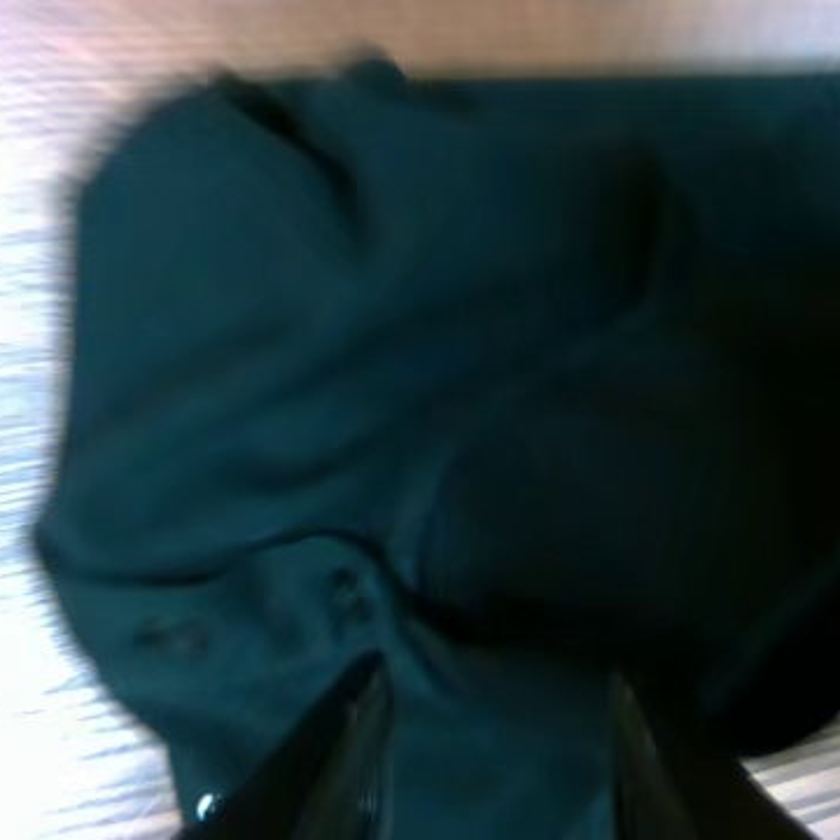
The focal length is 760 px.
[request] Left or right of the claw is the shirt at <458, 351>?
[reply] Left.
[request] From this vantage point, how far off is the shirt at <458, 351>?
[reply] Roughly 20.9 centimetres.
